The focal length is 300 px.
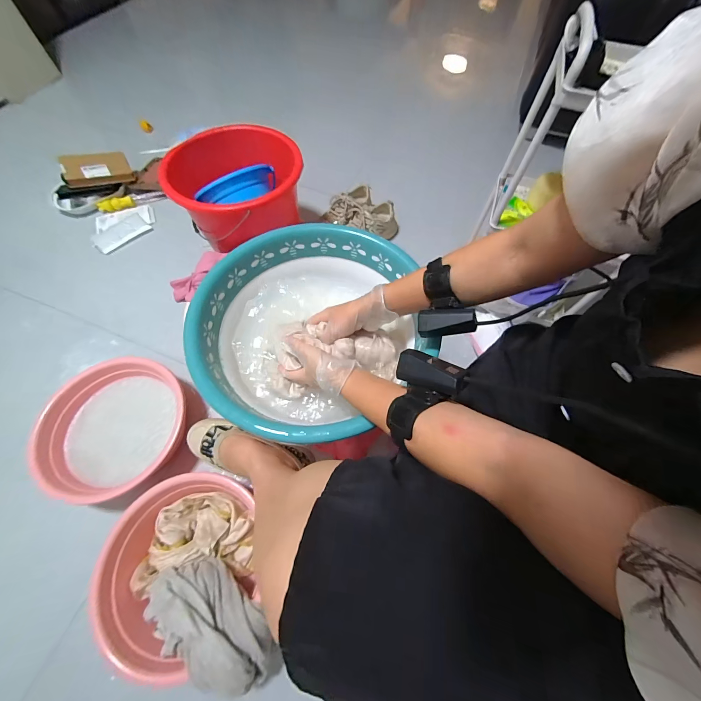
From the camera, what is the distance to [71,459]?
67.9cm

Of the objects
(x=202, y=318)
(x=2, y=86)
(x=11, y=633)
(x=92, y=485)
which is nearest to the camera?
(x=202, y=318)

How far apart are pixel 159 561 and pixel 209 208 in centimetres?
73.0

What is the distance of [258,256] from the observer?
532 mm

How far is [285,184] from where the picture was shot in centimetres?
73.0

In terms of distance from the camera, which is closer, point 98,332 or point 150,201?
point 98,332

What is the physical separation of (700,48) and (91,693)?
1330 millimetres

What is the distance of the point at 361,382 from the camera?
0.370 m

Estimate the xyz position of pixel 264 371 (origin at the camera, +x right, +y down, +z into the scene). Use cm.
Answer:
(-15.0, 3.6, 52.7)

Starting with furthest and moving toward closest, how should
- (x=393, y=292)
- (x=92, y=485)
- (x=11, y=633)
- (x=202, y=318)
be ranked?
(x=11, y=633) → (x=92, y=485) → (x=202, y=318) → (x=393, y=292)

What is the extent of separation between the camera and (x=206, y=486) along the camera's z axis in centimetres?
63.7

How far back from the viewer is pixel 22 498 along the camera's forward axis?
919 mm

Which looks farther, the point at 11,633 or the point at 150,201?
the point at 150,201

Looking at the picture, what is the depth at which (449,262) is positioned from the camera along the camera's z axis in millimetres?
380

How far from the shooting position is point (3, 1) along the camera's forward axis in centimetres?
127.0

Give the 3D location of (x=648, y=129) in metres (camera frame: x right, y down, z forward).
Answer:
(0.176, -0.130, 0.179)

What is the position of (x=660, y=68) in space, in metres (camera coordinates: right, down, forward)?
(0.189, -0.172, 0.185)

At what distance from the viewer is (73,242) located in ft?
3.459

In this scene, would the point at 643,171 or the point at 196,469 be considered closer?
the point at 643,171

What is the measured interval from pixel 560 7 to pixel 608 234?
4.795 feet

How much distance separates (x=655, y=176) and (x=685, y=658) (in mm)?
236

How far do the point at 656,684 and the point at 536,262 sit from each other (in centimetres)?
29.7

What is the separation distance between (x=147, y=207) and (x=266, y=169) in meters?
0.596
